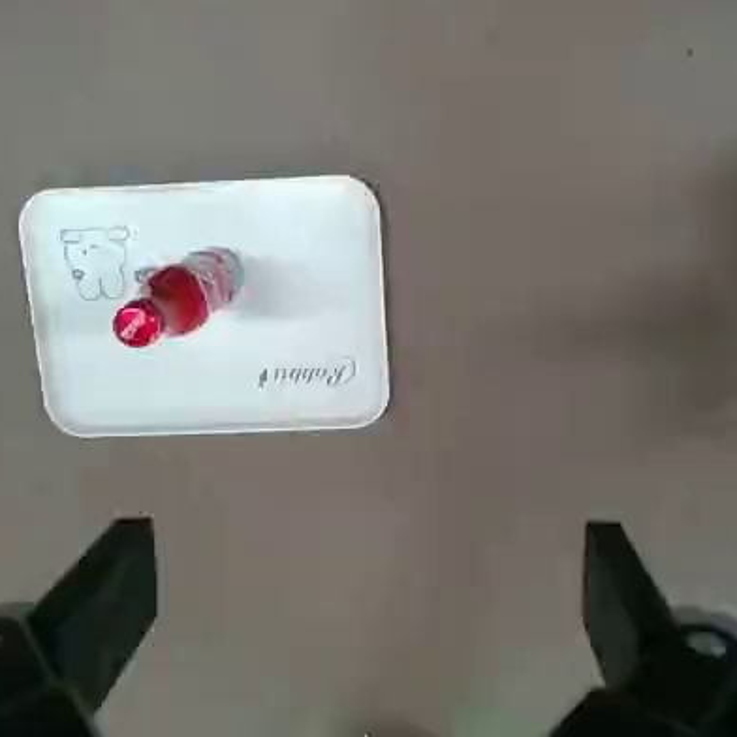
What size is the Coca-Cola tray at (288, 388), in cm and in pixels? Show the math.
Real span ≈ 31.3 cm
Edges: (31, 317), (384, 300)
Apparent span = sqrt((384 - 31)^2 + (317 - 300)^2) = 353 px
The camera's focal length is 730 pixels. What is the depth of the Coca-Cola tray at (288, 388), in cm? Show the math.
Distance from the camera = focal length * real span / apparent span = 730 * 31.3 / 353 = 64.7 cm
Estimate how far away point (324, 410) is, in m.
0.65
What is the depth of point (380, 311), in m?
0.64
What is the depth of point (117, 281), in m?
0.63
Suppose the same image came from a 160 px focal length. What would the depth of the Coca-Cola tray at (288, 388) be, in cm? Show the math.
Distance from the camera = focal length * real span / apparent span = 160 * 31.3 / 353 = 14.2 cm
